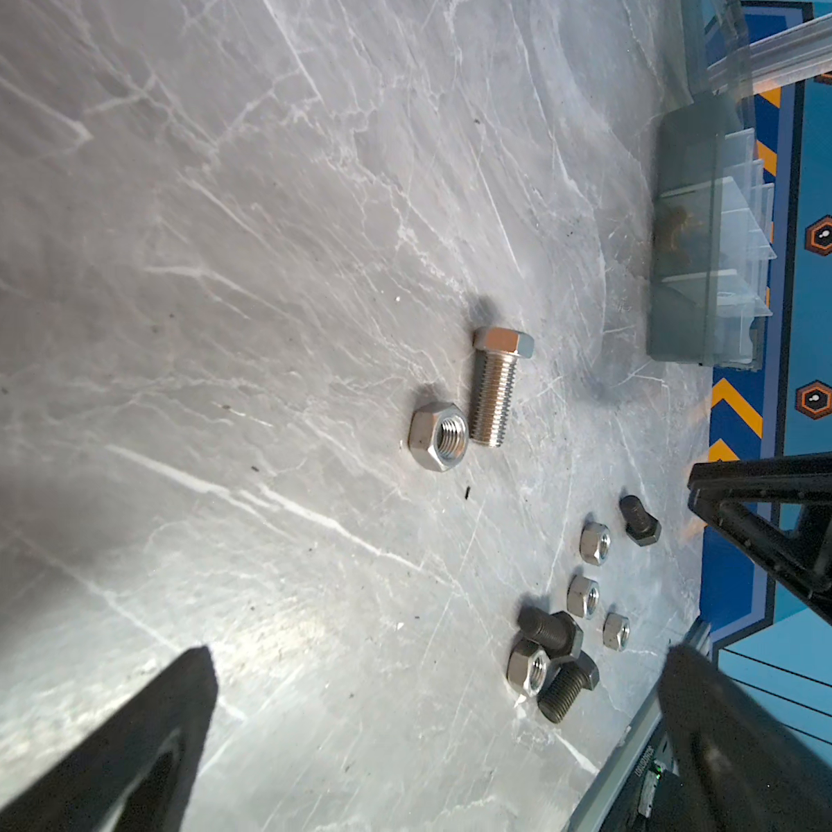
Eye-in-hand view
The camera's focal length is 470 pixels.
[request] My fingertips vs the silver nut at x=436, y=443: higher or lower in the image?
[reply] Lower.
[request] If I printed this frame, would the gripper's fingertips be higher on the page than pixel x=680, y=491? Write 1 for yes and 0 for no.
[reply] 0.
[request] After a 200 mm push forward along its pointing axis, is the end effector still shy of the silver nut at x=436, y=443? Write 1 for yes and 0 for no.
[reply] 0
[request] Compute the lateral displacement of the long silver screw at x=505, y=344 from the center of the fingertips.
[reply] 3.1 cm right.
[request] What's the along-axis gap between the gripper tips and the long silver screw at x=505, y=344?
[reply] 13.0 cm.
